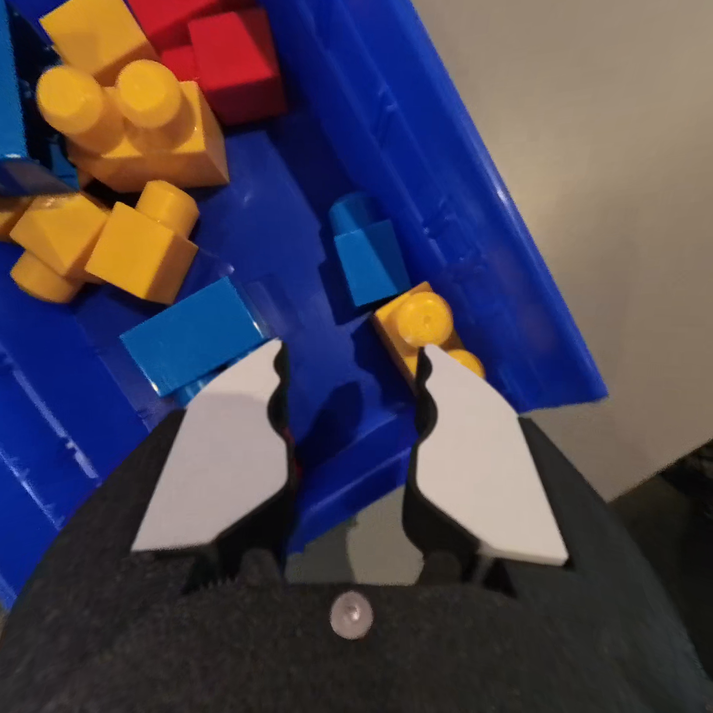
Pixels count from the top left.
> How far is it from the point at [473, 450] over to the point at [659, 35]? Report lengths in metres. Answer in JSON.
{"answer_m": 0.300}
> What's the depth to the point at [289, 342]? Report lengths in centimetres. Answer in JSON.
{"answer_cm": 21.5}
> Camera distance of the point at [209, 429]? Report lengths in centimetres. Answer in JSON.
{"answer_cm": 8.4}
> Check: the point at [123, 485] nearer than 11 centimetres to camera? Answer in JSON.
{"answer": true}
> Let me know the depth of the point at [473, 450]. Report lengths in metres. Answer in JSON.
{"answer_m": 0.080}
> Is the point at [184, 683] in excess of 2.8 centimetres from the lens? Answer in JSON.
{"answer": true}
